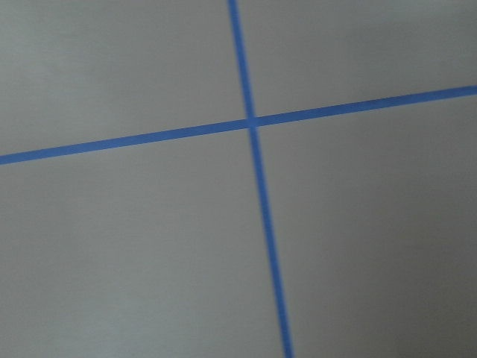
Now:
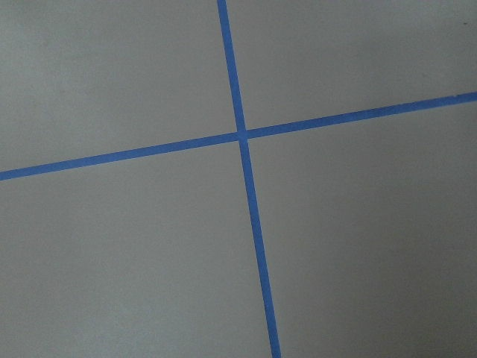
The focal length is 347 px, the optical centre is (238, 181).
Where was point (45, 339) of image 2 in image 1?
[94, 320]
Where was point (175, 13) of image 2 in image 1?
out of view
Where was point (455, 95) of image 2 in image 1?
out of view
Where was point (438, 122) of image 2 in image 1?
out of view
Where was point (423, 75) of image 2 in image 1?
out of view
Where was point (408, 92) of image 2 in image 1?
out of view
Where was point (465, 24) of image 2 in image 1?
out of view
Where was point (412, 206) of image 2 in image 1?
out of view
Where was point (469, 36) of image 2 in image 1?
out of view
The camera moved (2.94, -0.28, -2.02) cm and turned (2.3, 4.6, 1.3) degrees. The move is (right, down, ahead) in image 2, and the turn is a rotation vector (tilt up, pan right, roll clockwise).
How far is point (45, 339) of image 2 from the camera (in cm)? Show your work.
Match in image 1: (94, 320)
Lens distortion: small
Corrected for the turn = (94, 320) rotated by (-2.3, -4.6, -1.3) degrees = (61, 346)
Shift in x = 61 - 45 = 16 px
Pixels from centre = 61 - 238 = -177 px
Depth = (focal length × move right - pixels from centre × move ahead) / shift = (347 × 2.94 - (-177) × (-2.02)) / 16 = (1020.18 - 357.54) / 16 = 662.64 / 16 = 41.4 cm
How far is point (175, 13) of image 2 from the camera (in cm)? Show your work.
Match in image 1: out of view, so can't triangulate
Depth ≈ 39.8 cm
